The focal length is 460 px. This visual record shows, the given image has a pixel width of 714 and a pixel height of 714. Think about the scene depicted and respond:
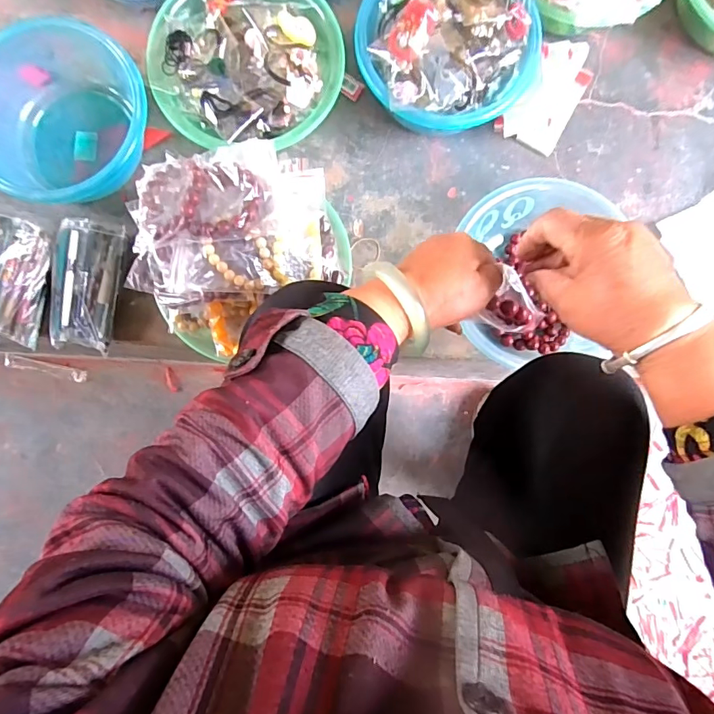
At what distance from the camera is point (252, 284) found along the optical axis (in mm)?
491

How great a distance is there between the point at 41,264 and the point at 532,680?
677 millimetres

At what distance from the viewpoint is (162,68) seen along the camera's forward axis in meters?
0.584

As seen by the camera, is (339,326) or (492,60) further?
(492,60)

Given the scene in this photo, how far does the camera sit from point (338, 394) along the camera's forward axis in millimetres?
291

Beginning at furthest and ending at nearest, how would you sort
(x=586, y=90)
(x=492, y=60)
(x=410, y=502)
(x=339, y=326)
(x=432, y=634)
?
(x=586, y=90), (x=492, y=60), (x=410, y=502), (x=339, y=326), (x=432, y=634)

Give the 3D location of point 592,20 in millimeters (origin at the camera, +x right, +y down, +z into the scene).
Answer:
(297, -422, 635)

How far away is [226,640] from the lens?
0.188 meters

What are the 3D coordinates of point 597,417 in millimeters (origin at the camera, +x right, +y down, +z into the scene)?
(179, 47, 344)

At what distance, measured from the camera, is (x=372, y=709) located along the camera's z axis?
0.547 ft

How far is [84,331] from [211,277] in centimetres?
22.9

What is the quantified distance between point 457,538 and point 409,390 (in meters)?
0.483

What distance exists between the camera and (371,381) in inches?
12.10

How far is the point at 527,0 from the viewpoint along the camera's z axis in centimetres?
60.4

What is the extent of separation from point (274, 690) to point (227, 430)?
143 millimetres

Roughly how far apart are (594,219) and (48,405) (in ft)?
2.790

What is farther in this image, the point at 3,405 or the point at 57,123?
the point at 3,405

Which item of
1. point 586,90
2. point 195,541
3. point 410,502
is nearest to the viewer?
point 195,541

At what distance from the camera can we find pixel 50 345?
59.6 cm

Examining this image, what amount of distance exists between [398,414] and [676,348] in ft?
1.790

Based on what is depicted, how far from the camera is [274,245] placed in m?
0.496

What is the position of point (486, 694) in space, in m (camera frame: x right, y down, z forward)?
(0.052, 0.137, 0.174)
